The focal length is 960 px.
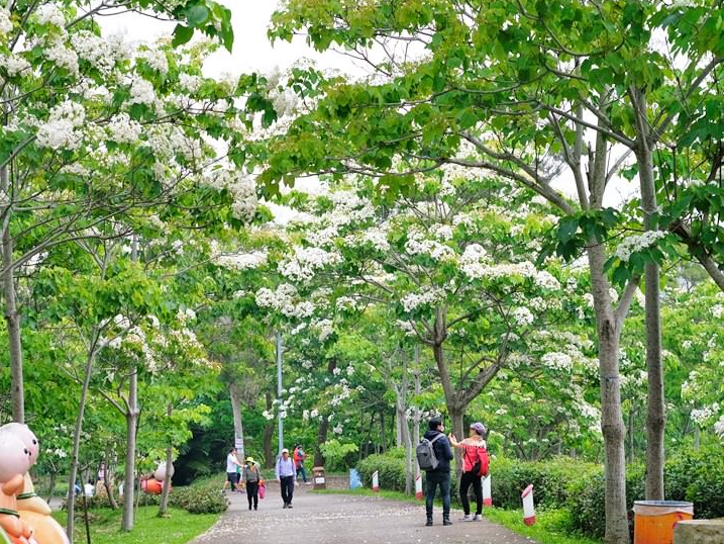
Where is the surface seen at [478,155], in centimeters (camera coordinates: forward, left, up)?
(1835, -220, 221)

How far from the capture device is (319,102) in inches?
400

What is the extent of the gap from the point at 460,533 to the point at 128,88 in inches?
315

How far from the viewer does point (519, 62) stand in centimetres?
841

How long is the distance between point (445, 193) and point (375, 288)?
2763mm

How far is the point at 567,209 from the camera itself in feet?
37.0

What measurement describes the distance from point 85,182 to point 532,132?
4985mm

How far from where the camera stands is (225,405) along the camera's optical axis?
52336 millimetres

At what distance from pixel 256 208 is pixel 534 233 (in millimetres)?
8165

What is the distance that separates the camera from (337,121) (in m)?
10.5

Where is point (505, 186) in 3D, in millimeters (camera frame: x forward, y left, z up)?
(19834, -2936, 1749)

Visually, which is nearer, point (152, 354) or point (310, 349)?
point (152, 354)

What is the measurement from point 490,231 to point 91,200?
9.86m

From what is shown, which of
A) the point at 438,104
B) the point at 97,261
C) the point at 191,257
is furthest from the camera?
the point at 191,257

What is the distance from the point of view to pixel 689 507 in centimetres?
925

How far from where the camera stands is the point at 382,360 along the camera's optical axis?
29.5 meters

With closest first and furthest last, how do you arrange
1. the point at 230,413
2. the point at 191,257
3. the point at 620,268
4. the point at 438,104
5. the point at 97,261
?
the point at 620,268
the point at 438,104
the point at 97,261
the point at 191,257
the point at 230,413

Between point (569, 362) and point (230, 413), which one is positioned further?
point (230, 413)

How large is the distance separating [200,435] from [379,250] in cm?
3276

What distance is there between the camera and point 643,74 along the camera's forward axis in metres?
8.07

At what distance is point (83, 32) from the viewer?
9694 mm

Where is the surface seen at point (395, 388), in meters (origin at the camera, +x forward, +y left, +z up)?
(28.87, -1.00, -3.51)

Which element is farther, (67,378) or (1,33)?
(67,378)
